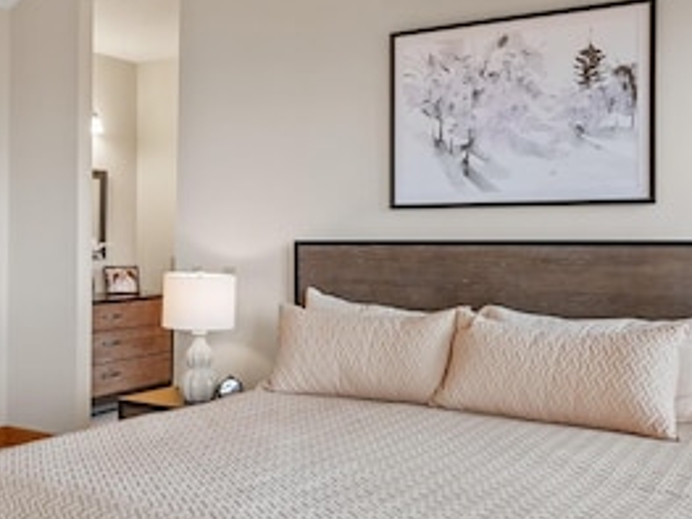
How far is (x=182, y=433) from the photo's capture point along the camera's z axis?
267 centimetres

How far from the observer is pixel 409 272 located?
3.87 metres

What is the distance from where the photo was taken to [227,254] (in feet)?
14.7

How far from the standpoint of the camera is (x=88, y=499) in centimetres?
207

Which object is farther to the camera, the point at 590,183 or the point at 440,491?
the point at 590,183

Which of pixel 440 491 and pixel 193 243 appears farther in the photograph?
pixel 193 243

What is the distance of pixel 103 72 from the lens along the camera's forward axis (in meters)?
7.02

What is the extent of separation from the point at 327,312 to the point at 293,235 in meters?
0.70

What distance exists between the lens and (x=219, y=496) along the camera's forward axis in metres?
2.03

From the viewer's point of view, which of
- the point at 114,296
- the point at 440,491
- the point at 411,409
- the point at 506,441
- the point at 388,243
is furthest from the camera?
the point at 114,296

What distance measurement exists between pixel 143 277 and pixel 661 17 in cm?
495

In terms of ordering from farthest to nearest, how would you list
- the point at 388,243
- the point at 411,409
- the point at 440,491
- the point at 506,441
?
the point at 388,243 > the point at 411,409 > the point at 506,441 > the point at 440,491

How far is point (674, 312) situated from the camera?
11.0ft

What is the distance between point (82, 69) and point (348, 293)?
2.19 m

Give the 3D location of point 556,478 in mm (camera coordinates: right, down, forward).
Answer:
(523, 544, 2265)

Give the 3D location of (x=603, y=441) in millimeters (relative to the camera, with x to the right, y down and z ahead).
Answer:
(770, 541, 2718)

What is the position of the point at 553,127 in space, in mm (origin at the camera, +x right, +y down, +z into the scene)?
(840, -540, 3608)

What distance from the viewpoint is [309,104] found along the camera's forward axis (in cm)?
420

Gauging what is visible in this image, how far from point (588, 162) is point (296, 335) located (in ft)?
4.47

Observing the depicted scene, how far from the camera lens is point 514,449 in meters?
2.58

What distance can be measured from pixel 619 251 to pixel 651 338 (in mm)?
590

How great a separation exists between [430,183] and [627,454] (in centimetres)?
164

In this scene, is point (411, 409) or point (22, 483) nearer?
point (22, 483)
